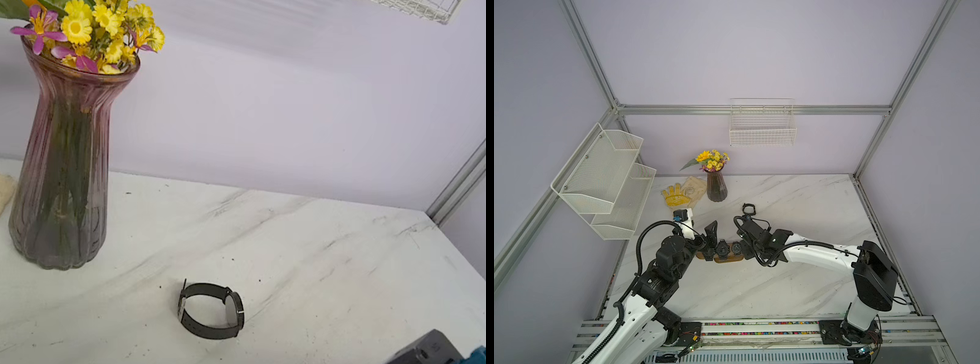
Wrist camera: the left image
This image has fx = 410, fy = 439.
Operator: Please report the distance between the lens and the point at 40,44.
a. 0.281m
b. 0.186m
c. 0.640m
d. 0.424m
Robot: a
Operator: Please report the distance between the lens and the point at 417,321.
a. 0.605m
b. 1.026m
c. 0.357m
Robot: a
Operator: Please report the distance between the lens and the point at 135,362.
a. 1.234m
b. 0.372m
c. 0.204m
d. 0.677m
Robot: b
Operator: Please report the distance between the lens and the point at 178,226.
a. 0.159m
b. 0.554m
c. 0.297m
Robot: b
Operator: Please report the distance between the lens and the point at 208,189.
a. 0.335m
b. 0.650m
Robot: b
Operator: Please report the distance between the lens and the point at 273,224.
a. 1.036m
b. 1.649m
c. 0.651m
Robot: c
Operator: I'm wondering how far the point at 273,224 is from the point at 178,226.
a. 0.355m
b. 0.165m
Robot: b
Operator: what is distance of the point at 155,40 to the camera
a. 0.235m
b. 0.381m
c. 0.145m
Robot: b
